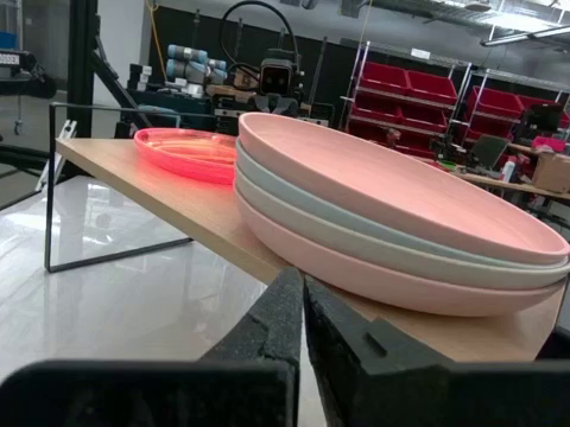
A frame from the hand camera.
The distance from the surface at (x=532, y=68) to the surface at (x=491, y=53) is 0.41 m.
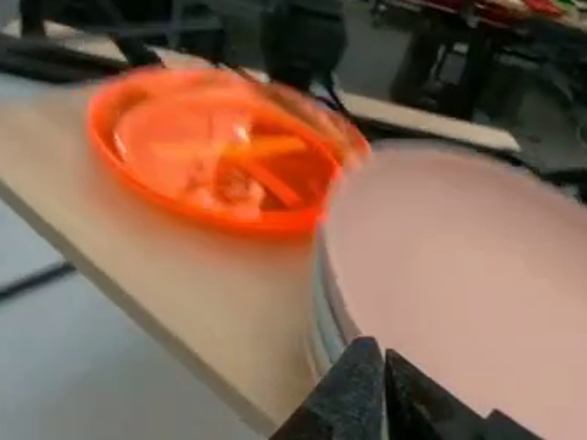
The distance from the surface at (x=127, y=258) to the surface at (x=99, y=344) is 0.16 m.
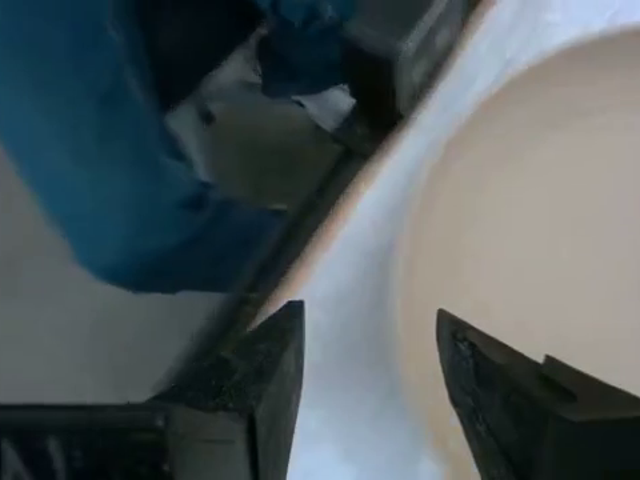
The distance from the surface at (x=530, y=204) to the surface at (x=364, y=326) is 0.08 m.
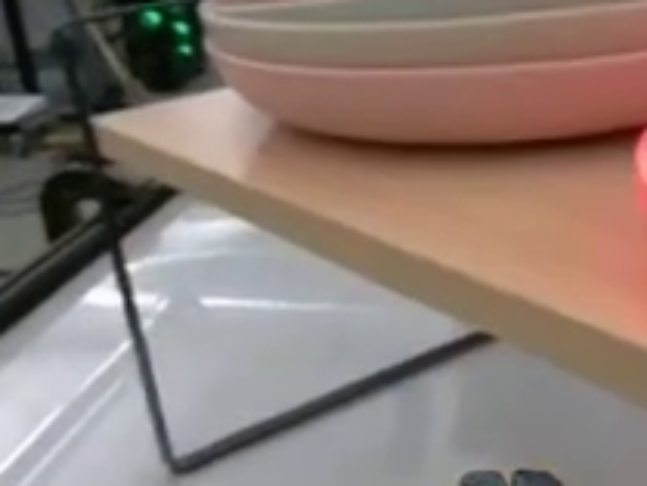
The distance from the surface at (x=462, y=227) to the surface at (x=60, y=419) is 0.31 m.
